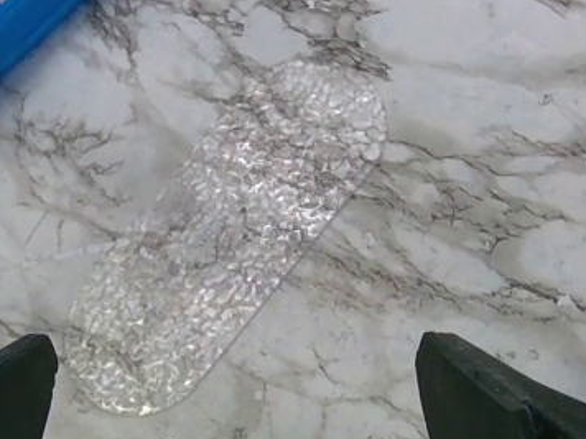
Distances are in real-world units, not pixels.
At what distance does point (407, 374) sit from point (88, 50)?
14.25 inches

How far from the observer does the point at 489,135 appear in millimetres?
430

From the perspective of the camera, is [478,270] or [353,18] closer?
[478,270]

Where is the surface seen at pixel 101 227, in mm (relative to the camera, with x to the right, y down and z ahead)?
(-142, 6, 475)

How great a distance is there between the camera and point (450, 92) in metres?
0.446

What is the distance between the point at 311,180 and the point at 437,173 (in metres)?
0.083

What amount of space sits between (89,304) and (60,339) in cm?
3.3

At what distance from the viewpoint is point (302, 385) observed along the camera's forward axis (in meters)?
0.402

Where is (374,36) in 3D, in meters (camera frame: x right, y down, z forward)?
(0.058, -0.130, 0.474)

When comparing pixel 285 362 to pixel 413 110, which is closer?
pixel 285 362

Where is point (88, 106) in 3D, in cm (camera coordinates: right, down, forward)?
(-16.3, -9.0, 51.5)

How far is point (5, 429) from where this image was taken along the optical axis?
113 mm

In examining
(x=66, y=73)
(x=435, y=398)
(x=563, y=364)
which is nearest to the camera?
(x=435, y=398)

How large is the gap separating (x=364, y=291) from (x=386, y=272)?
0.061 feet

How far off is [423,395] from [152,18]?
1.498 ft

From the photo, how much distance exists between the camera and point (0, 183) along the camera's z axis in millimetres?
511

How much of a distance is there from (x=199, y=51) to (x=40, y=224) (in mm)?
181

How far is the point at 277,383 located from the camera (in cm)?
40.6

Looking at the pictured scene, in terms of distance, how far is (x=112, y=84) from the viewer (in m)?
0.516

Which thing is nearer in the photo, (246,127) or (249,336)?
(249,336)

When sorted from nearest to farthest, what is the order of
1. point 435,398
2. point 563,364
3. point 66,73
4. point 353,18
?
point 435,398 < point 563,364 < point 353,18 < point 66,73

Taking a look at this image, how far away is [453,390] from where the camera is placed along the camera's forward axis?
0.401ft

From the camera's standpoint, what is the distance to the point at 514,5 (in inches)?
18.00
